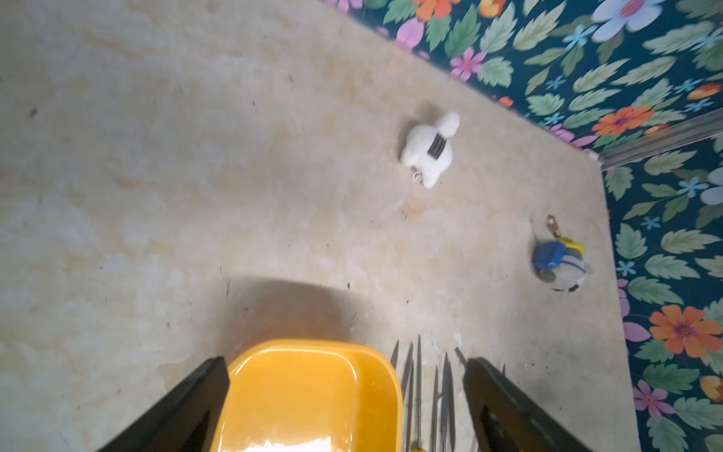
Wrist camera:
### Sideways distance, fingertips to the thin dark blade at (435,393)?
Approximately 10.6 cm to the right.

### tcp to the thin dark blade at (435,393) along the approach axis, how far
The thin dark blade at (435,393) is 13.5 cm ahead.

